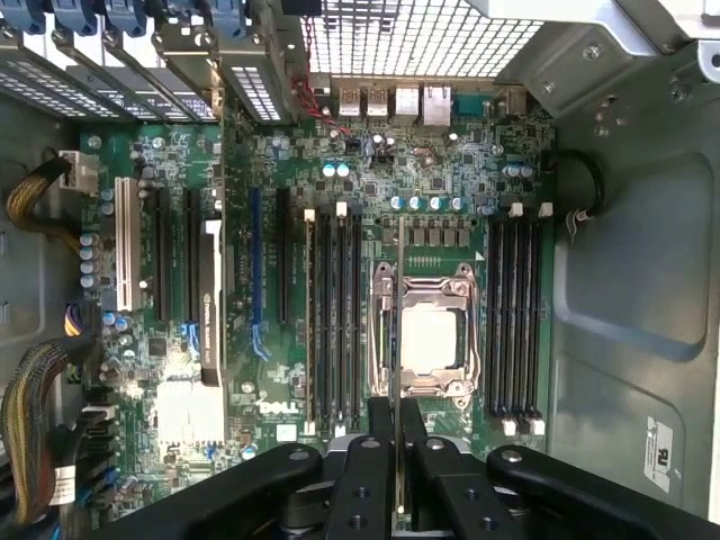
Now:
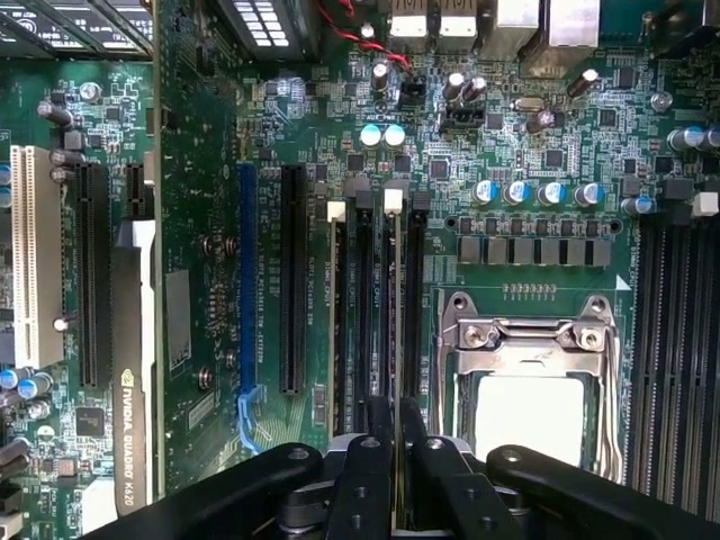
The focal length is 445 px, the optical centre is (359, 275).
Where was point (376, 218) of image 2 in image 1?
[332, 219]
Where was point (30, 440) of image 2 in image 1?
[119, 359]
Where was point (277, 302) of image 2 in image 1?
[274, 269]
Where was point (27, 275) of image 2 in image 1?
[124, 254]
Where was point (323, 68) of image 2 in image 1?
[300, 129]
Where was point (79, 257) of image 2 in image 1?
[153, 243]
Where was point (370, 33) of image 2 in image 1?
[327, 112]
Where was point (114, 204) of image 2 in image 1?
[172, 211]
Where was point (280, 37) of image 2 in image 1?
[275, 114]
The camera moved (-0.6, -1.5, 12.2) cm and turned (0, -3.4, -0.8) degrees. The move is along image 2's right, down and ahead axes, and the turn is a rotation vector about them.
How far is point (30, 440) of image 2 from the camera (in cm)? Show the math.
Match in image 1: (119, 359)
Lens distortion: small
Corrected for the turn = (119, 359) rotated by (0, 3.4, 0.8) degrees = (151, 353)
Shift in x = 151 - 30 = 121 px
Pixels from centre = 151 - 359 = -208 px
Depth = (focal length * move right - pixels from centre * move ahead) / shift = (445 * (-0.6) - (-208) * 12.2) / 121 = (-267 - (-2537.6)) / 121 = 2270.6 / 121 = 18.8 cm
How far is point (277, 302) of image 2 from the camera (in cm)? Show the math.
Match in image 1: (274, 269)
Lens distortion: small
Corrected for the turn = (274, 269) rotated by (0, 3.4, 0.8) degrees = (301, 268)
Shift in y = 268 - 302 = -34 px
Pixels from centre = 268 - 275 = -7 px
Depth = (focal length * move down - pixels from centre * move ahead) / shift = (445 * (-1.5) - (-7) * 12.2) / (-34) = (-667.5 - (-85.4)) / (-34) = -582.1 / (-34) = 17.1 cm
